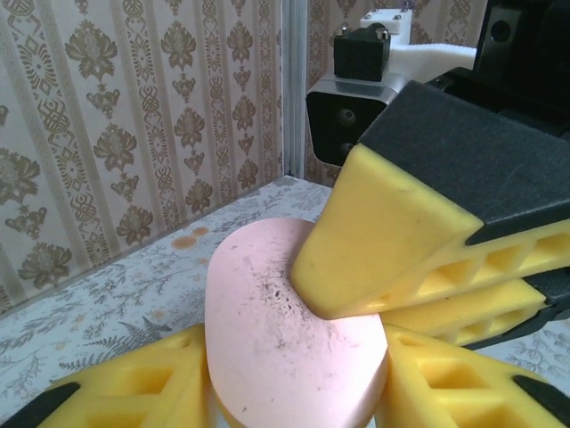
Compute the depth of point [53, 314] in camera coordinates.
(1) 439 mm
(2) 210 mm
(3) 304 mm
1
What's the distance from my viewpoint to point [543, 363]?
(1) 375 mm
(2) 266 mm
1
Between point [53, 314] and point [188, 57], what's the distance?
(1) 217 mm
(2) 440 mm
2
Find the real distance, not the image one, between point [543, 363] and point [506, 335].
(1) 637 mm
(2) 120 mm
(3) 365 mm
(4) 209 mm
3
